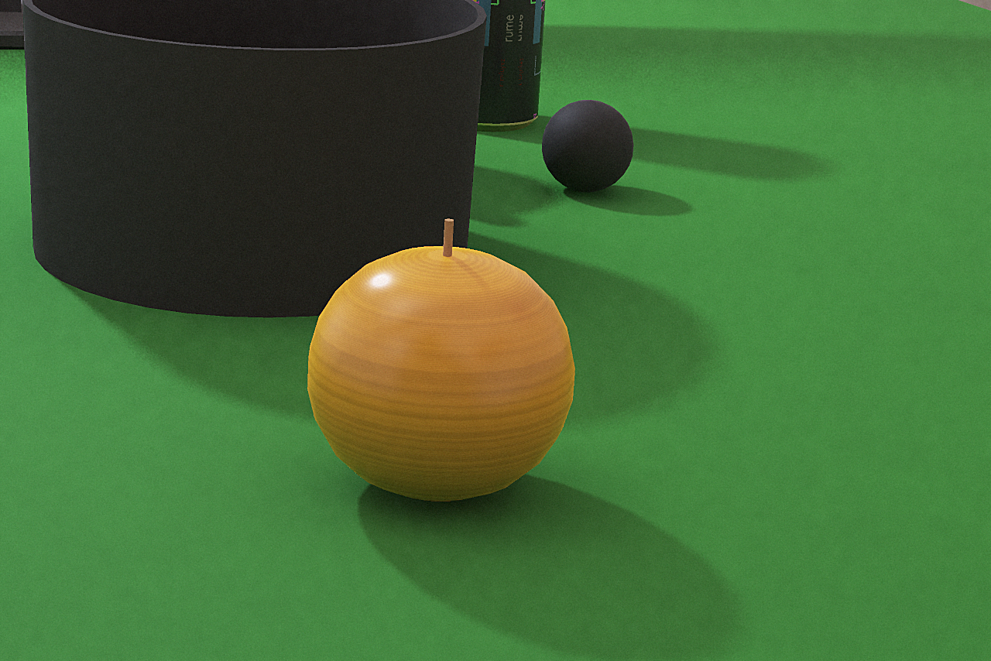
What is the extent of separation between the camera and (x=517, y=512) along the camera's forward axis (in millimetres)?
589

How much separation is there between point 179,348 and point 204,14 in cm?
20.8

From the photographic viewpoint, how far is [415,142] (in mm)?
739

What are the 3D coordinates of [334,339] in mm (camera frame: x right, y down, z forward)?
(-43, 2, 570)

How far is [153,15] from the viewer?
2.778 feet

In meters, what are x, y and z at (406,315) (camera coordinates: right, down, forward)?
(-0.024, -0.004, 0.560)

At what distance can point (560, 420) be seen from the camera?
581 millimetres

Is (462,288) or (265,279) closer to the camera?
(462,288)

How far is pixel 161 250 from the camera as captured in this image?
72.8 centimetres

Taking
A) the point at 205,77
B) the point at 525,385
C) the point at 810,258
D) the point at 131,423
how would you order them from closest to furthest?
1. the point at 525,385
2. the point at 131,423
3. the point at 205,77
4. the point at 810,258

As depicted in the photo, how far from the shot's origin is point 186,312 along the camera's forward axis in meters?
0.734

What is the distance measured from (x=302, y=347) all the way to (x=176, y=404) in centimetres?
6.8

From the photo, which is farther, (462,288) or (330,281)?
(330,281)

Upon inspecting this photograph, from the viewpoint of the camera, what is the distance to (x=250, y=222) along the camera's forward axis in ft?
2.367

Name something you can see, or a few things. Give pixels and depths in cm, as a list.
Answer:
- ball (588, 145): 89.3 cm

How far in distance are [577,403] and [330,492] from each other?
0.109m

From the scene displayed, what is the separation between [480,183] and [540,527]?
36.0 centimetres

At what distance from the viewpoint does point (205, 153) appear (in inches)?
28.06
